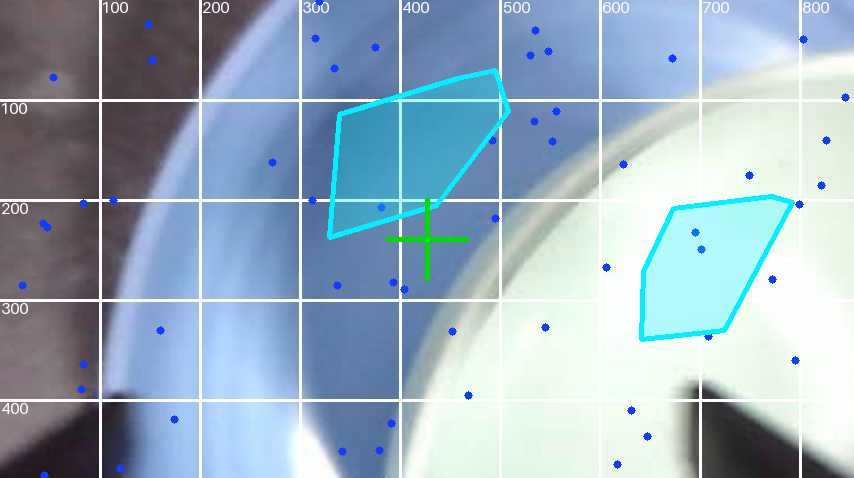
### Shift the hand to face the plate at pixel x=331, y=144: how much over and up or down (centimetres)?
1.5cm left; 1.4cm up

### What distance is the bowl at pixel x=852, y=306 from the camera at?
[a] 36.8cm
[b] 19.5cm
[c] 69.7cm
[b] 19.5cm

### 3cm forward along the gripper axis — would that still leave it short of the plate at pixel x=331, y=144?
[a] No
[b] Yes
[b] Yes

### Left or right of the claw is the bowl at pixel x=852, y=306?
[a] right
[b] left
[a] right

